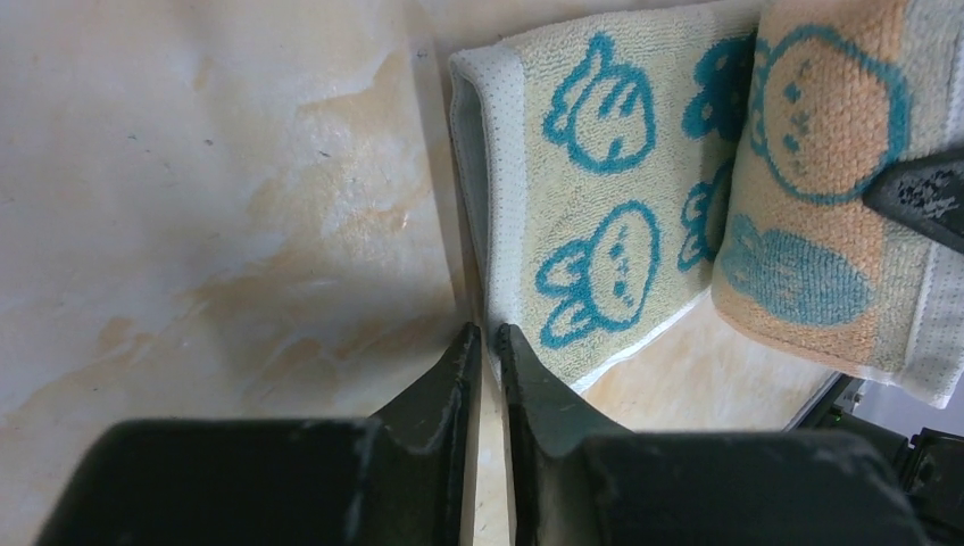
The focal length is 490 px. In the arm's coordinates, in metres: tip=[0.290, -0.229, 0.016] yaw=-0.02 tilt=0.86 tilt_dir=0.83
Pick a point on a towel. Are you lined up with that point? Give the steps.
Towel: at (600, 99)
Where the gripper would land, going straight down: (490, 336)
Offset right in the picture ~ 0.035 m
Offset up in the picture ~ 0.070 m
Picture right, in the arm's axes = (cos(yaw), sin(yaw)) = (cos(-0.02), sin(-0.02)) = (1.000, -0.020)
Picture up, in the arm's axes = (-sin(yaw), cos(yaw)) = (0.020, 1.000)
Move = offset right * picture right + offset up * picture up = 0.035 * (1.000, -0.020) + 0.070 * (0.020, 1.000) = (0.036, 0.069) m
New position = tip + move = (0.290, -0.229) + (0.036, 0.069) = (0.326, -0.160) m
Length of the move = sqrt(0.036**2 + 0.069**2) = 0.078 m
Lined up (within 0.02 m)? 0.078 >= 0.02, so no
